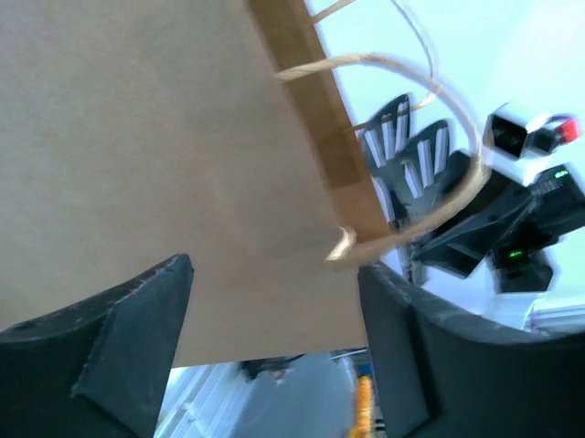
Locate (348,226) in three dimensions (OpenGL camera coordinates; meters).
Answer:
(0.046, -0.003, -0.264)

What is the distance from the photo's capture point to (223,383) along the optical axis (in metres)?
0.526

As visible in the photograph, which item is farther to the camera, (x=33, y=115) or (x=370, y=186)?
(x=370, y=186)

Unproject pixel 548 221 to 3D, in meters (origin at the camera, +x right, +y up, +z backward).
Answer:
(0.281, 0.001, -0.378)

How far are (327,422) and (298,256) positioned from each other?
77.6 cm

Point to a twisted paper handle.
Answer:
[430,119]

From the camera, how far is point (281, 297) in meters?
0.203

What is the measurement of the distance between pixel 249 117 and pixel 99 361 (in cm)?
10.3

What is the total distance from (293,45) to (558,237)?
367 mm

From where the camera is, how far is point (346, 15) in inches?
27.52

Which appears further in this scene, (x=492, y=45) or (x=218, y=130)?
(x=492, y=45)

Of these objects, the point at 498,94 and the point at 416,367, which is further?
the point at 498,94

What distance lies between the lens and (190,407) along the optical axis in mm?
459

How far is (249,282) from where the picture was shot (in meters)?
0.201

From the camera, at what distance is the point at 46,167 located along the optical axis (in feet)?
0.600

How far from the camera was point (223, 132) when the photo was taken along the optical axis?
15.2cm

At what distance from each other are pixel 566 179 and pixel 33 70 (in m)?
0.446

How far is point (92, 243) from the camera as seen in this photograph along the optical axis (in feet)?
0.692
